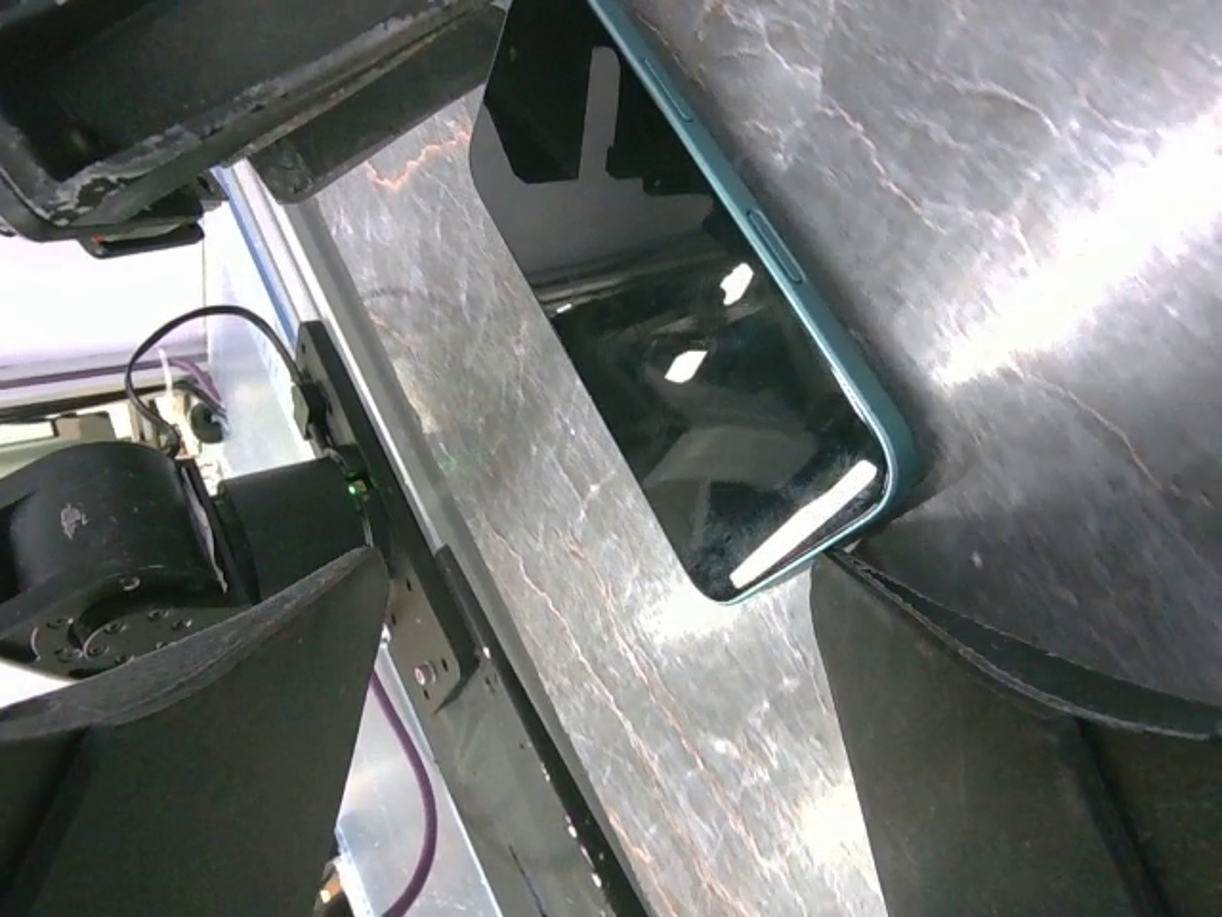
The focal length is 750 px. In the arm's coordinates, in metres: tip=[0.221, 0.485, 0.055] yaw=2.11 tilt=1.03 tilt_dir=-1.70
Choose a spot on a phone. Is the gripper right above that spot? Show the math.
Phone: at (760, 438)
Spot straight below the gripper: (708, 527)
Error right in the image ≈ 0.014 m
Error up in the image ≈ 0.024 m
Image right, in the arm's axes = (cos(yaw), sin(yaw)) = (cos(2.11), sin(2.11)) = (-0.513, 0.858)
Image up, in the arm's axes = (-sin(yaw), cos(yaw)) = (-0.858, -0.513)
Move = error right × image right + error up × image up = 0.014 × (-0.513, 0.858) + 0.024 × (-0.858, -0.513) = (-0.028, 0.000) m
Goal = tip + move = (0.221, 0.485) + (-0.028, 0.000) = (0.193, 0.485) m
Distance to move = √((-0.028)² + 0.000²) = 0.028 m
Lined up (within 0.02 m)? 0.028 ≥ 0.02, so no
